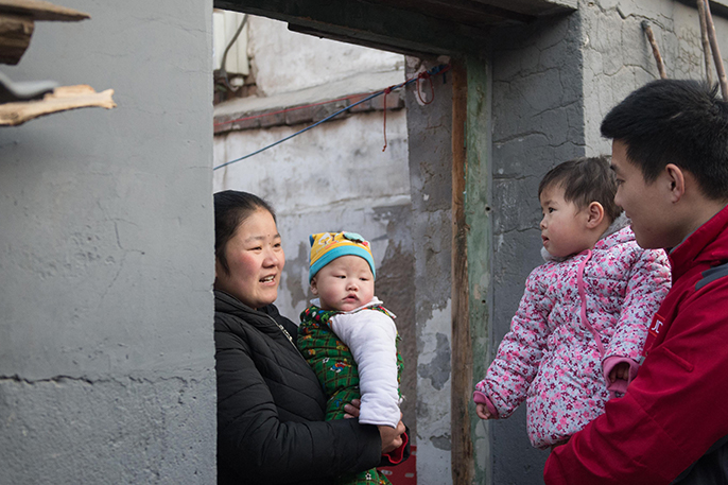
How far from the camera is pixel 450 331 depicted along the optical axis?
145 inches

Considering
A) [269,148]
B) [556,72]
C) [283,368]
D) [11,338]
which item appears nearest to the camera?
[11,338]

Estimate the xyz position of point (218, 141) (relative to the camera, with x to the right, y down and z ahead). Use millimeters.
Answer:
(-1468, -1017, 7595)

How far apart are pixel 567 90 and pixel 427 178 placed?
0.90 metres

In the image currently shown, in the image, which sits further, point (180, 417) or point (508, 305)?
point (508, 305)

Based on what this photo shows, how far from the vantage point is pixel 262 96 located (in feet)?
26.3

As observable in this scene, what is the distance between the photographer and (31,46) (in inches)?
69.2

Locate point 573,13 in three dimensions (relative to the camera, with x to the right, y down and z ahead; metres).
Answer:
(0.92, -1.00, 3.26)

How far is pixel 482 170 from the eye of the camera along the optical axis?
11.6 ft

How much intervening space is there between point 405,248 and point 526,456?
277 centimetres

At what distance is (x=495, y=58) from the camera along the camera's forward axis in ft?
11.8

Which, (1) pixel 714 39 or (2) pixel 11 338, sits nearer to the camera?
(2) pixel 11 338

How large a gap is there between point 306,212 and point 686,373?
5.34m

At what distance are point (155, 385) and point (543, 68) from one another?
7.43 ft

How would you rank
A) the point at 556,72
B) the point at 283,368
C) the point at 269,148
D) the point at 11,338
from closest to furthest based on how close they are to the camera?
1. the point at 11,338
2. the point at 283,368
3. the point at 556,72
4. the point at 269,148

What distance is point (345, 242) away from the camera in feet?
7.98

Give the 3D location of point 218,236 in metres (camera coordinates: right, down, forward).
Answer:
(-0.43, -0.02, 2.23)

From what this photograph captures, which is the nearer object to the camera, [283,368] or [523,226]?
[283,368]

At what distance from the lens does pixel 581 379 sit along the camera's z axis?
211 centimetres

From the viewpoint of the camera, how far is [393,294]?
5.90 m

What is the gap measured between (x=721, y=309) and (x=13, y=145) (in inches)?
63.5

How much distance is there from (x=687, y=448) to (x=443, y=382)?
7.16ft

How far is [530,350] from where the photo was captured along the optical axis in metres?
2.38
